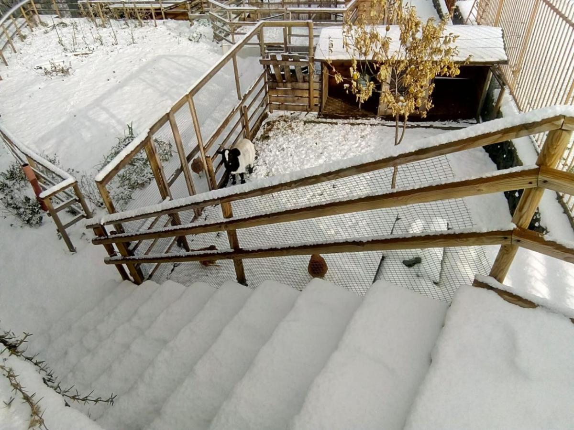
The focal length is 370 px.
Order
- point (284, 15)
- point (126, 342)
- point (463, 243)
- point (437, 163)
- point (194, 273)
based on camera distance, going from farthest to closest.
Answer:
point (284, 15)
point (437, 163)
point (194, 273)
point (126, 342)
point (463, 243)

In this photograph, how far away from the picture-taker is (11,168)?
317 inches

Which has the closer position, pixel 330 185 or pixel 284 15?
pixel 330 185

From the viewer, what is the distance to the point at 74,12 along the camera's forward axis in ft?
54.1

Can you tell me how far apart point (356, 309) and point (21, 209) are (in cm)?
677

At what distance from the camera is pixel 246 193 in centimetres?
264

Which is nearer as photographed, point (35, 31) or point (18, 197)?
point (18, 197)

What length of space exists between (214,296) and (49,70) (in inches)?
483

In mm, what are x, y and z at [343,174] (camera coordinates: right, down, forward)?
(335, -239, 2172)

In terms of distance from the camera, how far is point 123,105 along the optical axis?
9.96m

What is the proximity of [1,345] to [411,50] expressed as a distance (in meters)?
6.57

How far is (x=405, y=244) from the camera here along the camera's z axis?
2.33m

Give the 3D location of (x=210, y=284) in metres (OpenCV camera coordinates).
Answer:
(-0.95, 0.88, 4.59)

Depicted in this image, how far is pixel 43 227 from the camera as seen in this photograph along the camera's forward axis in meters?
6.53

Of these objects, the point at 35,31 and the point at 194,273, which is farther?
the point at 35,31

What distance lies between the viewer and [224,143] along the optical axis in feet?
24.5

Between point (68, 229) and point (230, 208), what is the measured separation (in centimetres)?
485

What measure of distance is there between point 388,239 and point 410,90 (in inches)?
180

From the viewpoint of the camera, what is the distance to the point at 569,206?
484 cm

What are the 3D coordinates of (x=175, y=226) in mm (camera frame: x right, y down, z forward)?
(-1079, 114, 3566)

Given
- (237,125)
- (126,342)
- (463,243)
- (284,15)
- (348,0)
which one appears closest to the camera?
(463,243)

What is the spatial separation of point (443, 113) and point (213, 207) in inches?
240

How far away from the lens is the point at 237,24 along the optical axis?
11.4 meters
